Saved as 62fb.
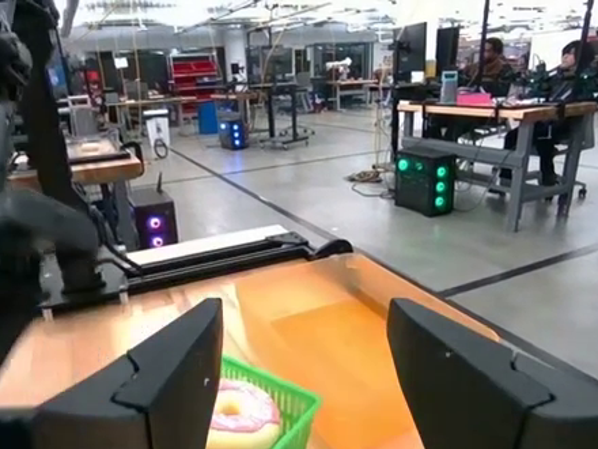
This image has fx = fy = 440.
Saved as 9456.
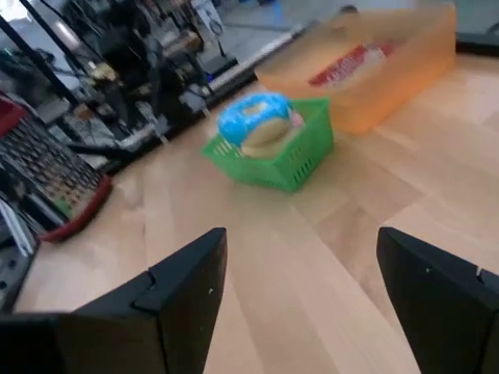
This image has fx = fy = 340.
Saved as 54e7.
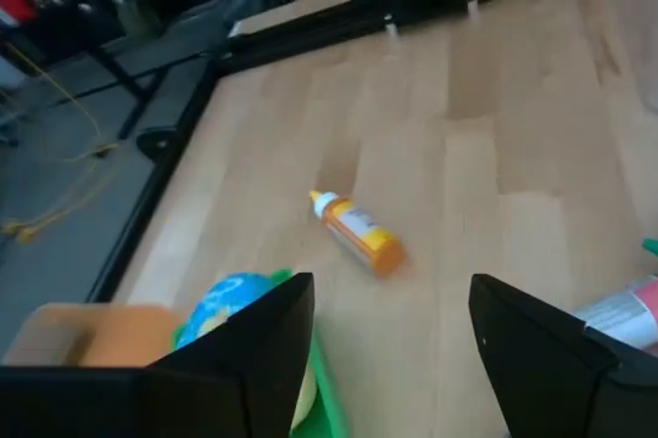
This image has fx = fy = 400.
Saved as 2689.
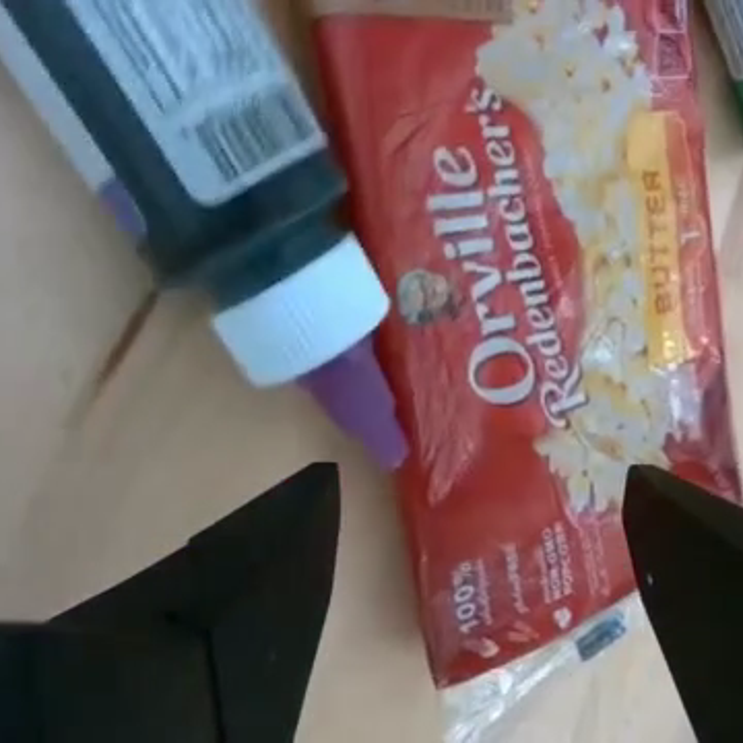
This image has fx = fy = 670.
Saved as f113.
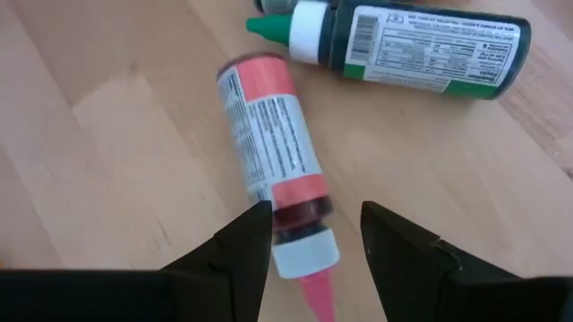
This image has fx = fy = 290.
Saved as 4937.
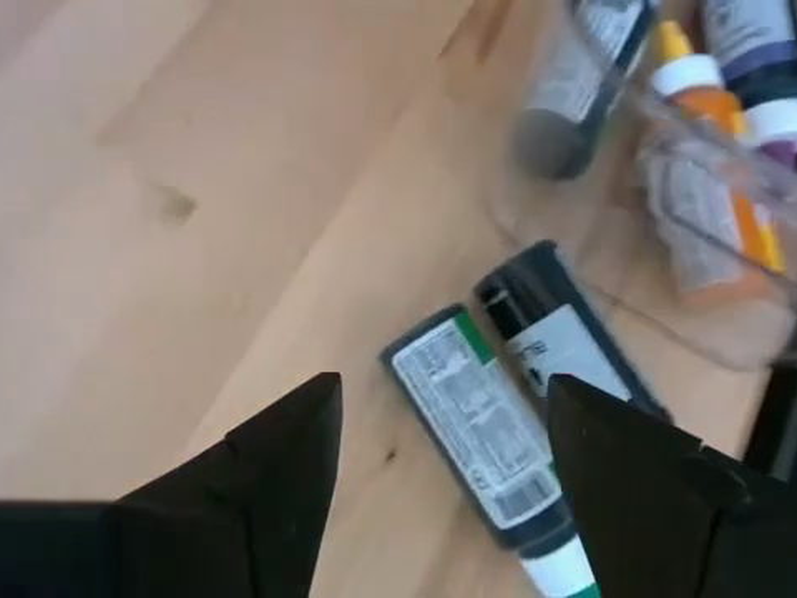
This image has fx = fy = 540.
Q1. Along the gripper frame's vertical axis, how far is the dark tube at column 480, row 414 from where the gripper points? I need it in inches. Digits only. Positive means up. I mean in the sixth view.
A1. -1.6

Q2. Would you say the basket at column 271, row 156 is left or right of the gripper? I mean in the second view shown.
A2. left

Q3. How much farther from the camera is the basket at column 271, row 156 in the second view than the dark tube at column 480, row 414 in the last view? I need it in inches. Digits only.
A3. 6.7

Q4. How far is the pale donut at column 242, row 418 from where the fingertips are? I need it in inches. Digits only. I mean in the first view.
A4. 9.6

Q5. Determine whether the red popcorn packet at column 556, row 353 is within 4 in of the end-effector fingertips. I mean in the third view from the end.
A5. yep

